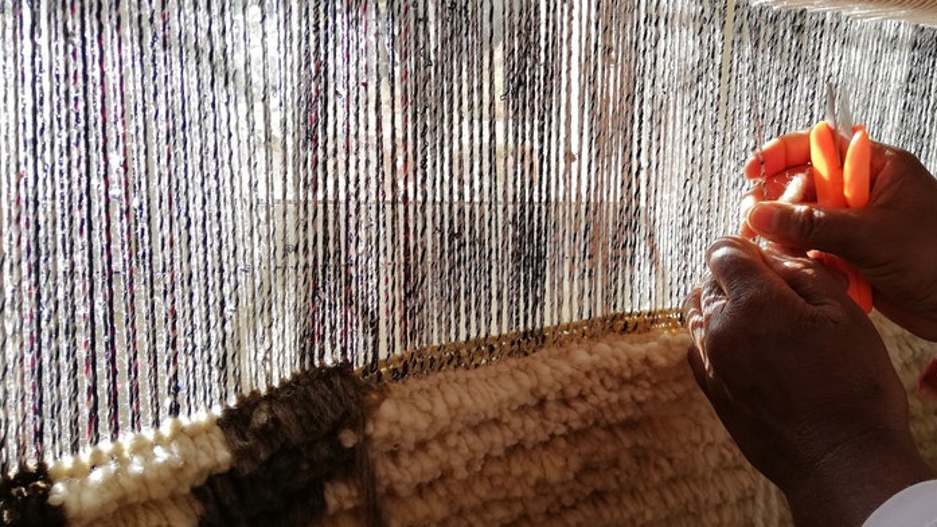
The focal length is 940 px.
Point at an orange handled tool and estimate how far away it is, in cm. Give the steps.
Location: (843, 178)
Edges: (832, 89), (867, 312)
Span in the image = √((867 − 832)² + (312 − 89)²) = 226 px
Actual span ≈ 10.0 cm
Distance = focal length × actual span ÷ span in the image = 940 × 10.0 ÷ 226 = 41.6 cm
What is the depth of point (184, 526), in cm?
33.3
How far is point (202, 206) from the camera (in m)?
0.34
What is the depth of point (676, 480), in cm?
46.4
